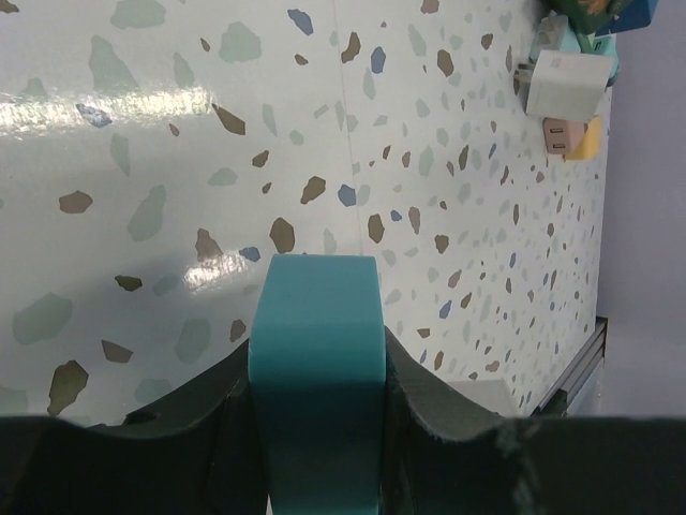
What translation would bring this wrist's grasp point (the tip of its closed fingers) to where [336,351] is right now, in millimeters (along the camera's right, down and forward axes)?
(5, -4, -56)

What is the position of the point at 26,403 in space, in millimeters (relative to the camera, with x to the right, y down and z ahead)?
(-115, 51, 147)

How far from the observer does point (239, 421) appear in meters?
0.084

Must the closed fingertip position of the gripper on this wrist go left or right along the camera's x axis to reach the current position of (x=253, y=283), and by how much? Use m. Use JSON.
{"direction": "left", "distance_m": 0.039}

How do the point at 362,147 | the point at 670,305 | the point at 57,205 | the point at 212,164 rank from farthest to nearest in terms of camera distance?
the point at 670,305 → the point at 362,147 → the point at 212,164 → the point at 57,205

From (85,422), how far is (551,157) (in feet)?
1.517

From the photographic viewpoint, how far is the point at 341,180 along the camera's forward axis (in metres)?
0.237

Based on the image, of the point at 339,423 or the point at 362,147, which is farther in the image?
the point at 362,147

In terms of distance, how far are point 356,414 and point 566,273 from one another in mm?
520

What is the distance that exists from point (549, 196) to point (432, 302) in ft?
0.753

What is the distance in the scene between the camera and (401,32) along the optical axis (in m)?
0.254

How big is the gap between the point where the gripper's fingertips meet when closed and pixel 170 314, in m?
0.075

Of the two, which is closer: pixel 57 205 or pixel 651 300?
pixel 57 205

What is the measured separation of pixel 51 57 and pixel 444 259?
0.865 ft

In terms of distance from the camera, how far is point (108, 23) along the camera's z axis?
0.482 ft

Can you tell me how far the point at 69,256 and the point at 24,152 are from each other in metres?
0.037

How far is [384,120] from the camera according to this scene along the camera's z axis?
25.5 cm

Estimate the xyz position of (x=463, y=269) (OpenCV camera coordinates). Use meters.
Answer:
(0.095, 0.007, 0.348)

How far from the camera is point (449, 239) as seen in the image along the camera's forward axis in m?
0.326

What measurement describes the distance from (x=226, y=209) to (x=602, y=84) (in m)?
0.314

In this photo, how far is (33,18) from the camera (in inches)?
5.23

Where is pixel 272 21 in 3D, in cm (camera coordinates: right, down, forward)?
(-3.6, -11.1, 19.2)

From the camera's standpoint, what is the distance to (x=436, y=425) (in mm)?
63

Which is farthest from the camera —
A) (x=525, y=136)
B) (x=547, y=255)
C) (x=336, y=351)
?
(x=547, y=255)

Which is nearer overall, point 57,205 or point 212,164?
point 57,205

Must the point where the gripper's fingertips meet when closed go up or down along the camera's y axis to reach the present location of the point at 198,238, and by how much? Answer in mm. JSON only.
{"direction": "up", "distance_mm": 34}

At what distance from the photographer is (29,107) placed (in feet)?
0.443
